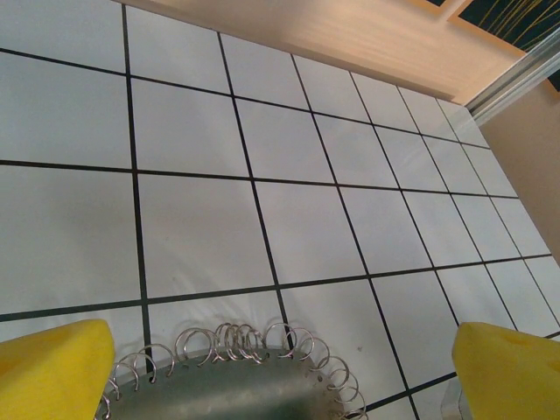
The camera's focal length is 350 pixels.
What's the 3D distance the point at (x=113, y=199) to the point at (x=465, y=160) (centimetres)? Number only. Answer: 51.2
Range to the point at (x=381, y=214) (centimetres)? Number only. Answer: 37.8
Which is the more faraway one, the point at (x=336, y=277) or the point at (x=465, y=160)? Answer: point at (x=465, y=160)
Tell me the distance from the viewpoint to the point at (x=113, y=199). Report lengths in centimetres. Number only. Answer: 24.3
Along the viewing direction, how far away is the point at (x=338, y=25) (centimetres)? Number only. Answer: 45.4
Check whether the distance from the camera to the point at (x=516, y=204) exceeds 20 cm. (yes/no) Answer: Yes.
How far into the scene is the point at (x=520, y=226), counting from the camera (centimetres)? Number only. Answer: 52.2
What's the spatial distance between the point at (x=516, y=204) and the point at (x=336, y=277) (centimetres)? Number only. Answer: 42.2
